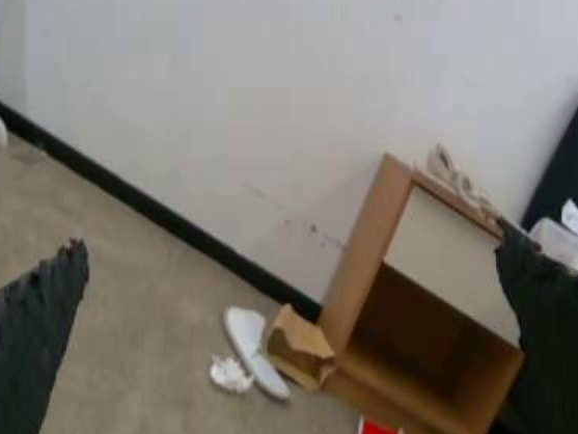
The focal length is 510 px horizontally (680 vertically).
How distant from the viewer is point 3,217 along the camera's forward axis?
102.9 cm

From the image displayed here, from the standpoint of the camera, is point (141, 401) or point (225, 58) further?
point (225, 58)

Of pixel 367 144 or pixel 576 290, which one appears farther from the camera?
pixel 367 144

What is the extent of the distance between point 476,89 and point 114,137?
101.1 centimetres

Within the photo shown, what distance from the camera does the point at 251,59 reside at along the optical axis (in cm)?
140.1

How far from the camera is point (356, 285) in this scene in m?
1.242

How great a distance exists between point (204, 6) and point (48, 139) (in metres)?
0.534

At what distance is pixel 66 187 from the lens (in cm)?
131.8

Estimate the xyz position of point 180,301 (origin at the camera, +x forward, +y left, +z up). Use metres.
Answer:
(1.162, 0.257, -0.150)

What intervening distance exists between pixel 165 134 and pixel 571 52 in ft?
3.620

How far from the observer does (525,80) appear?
1406mm

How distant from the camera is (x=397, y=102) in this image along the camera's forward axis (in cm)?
141.8

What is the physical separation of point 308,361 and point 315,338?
48 mm

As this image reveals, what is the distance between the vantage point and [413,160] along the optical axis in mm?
1442

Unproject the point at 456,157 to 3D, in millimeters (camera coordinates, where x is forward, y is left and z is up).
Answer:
(1441, -461, 122)

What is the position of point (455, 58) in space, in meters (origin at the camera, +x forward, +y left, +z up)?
(1.398, -0.441, 0.315)

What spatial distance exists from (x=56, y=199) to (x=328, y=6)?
802mm

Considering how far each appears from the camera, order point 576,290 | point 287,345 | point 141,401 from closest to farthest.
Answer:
1. point 576,290
2. point 141,401
3. point 287,345

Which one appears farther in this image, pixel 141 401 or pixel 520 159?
pixel 520 159

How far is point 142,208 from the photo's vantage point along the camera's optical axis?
1.449 metres

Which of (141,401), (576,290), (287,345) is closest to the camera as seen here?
(576,290)

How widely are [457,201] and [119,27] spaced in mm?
948

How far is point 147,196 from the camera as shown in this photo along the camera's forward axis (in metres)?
1.452
